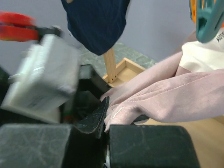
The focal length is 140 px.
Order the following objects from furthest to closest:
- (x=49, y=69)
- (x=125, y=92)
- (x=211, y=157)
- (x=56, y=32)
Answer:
1. (x=211, y=157)
2. (x=125, y=92)
3. (x=56, y=32)
4. (x=49, y=69)

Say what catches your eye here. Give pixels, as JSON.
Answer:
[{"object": "teal peg", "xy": [208, 17]}]

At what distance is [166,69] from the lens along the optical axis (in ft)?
0.499

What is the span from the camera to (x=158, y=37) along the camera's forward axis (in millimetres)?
631

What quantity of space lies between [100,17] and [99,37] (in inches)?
2.14

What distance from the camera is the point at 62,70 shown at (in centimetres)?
8.7

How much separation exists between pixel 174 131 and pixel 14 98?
8.8 centimetres

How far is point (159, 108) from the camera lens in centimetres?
11.1

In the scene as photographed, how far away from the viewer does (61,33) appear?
105 mm

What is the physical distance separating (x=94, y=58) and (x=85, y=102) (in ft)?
2.279

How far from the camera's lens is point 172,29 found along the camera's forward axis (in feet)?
1.818

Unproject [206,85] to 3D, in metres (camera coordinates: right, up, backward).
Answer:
(0.082, -0.002, -0.122)

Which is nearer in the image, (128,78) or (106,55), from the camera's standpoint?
(106,55)

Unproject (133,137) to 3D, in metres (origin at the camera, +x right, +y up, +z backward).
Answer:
(0.004, -0.013, -0.032)

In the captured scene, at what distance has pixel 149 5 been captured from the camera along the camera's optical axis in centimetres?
56.3

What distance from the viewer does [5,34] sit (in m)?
0.089

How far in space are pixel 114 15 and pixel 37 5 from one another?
1.428ft

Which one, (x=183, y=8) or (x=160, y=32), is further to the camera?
(x=160, y=32)
